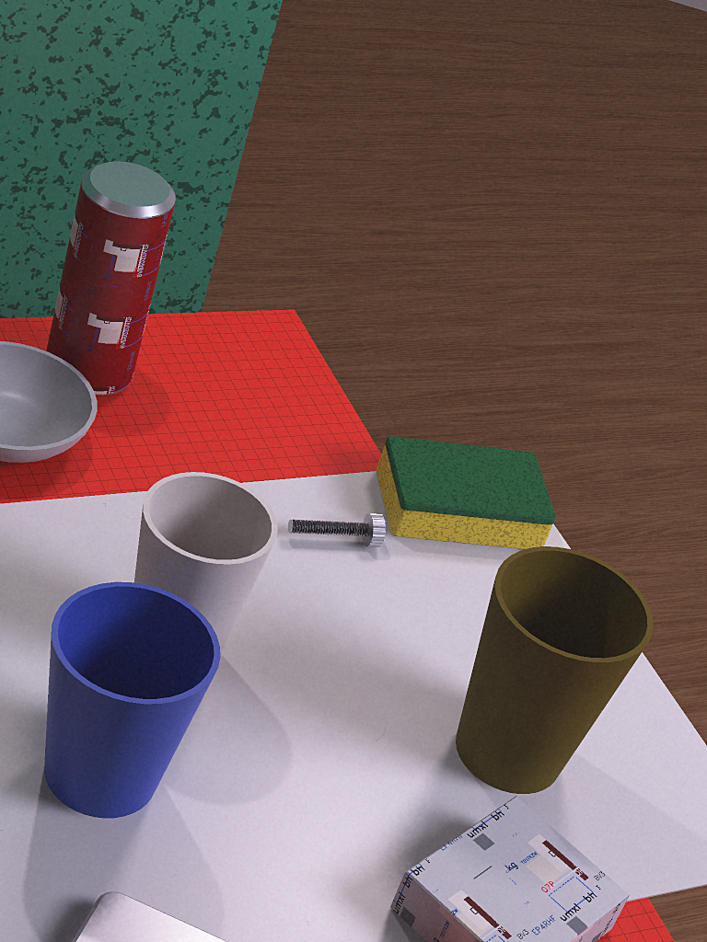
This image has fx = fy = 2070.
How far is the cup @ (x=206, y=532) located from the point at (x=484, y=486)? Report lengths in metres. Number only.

0.212

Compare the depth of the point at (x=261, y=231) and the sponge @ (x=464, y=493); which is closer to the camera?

sponge @ (x=464, y=493)

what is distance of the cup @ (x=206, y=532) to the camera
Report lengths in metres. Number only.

1.051

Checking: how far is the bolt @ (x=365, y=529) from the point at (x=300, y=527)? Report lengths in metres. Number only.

0.039

